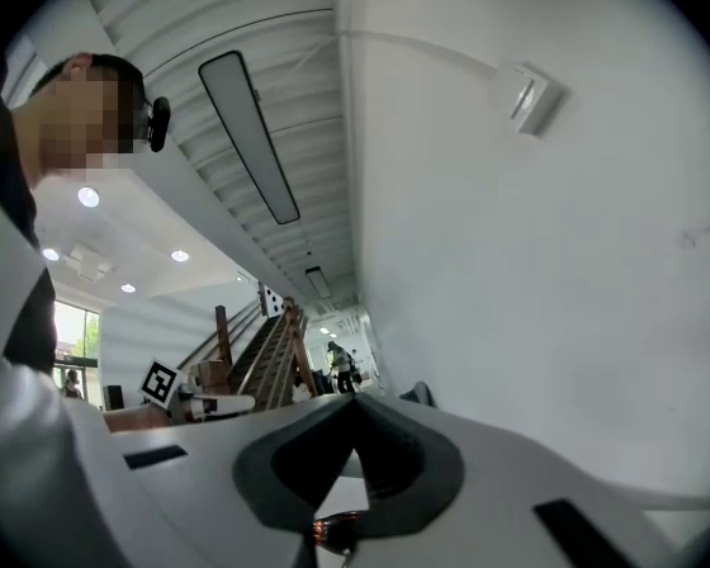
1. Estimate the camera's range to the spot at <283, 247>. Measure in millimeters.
2330 mm.
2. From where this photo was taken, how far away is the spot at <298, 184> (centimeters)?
156 cm.
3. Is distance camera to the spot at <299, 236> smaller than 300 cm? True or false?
True.
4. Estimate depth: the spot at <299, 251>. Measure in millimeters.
2533 mm.
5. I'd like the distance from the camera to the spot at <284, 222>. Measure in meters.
1.48 m.
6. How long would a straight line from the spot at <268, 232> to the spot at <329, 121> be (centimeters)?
128 cm.
